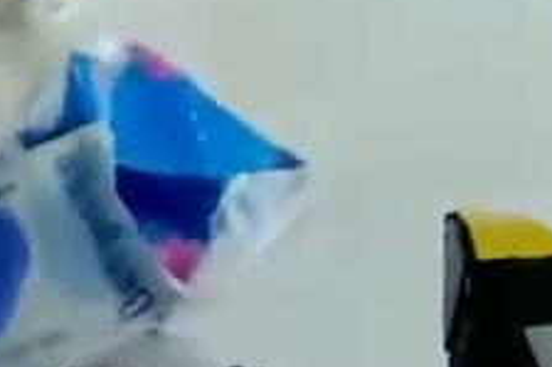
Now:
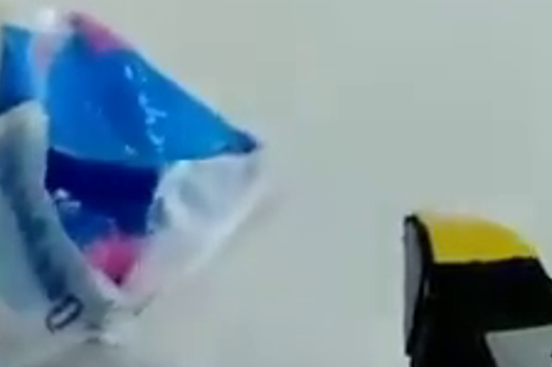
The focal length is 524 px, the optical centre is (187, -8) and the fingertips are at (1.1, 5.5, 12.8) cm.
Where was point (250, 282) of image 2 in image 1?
[294, 282]
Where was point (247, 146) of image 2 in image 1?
[292, 162]
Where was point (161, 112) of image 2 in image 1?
[210, 130]
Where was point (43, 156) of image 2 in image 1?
[112, 170]
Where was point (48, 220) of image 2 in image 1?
[122, 225]
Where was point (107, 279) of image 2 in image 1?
[174, 277]
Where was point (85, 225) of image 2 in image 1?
[148, 230]
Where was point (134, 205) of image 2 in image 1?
[197, 213]
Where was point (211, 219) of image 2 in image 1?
[260, 226]
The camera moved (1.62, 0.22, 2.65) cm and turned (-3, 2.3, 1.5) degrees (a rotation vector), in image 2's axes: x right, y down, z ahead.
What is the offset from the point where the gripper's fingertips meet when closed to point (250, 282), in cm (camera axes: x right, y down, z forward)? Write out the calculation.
Same point in image 1: (294, 282)
Lens distortion: too large to triangulate
Estimated depth ≈ 17.2 cm
Right of the camera ≈ 2.3 cm
Down from the camera ≈ 10.8 cm
From the fingertips = (right, down, depth) - fingertips = (2.3, 10.8, 17.2) - (1.1, 5.5, 12.8) = (1.2, 5.3, 4.4) cm
Would closing now pinch that exact spot? no
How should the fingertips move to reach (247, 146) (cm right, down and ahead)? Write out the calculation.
Same point in image 1: (292, 162)
Lens distortion: too large to triangulate
Estimated depth ≈ 21.0 cm
Right of the camera ≈ 2.5 cm
Down from the camera ≈ 6.4 cm
From the fingertips = (right, down, depth) - fingertips = (2.5, 6.4, 21.0) - (1.1, 5.5, 12.8) = (1.4, 0.9, 8.2) cm
Would closing now pinch that exact spot? no
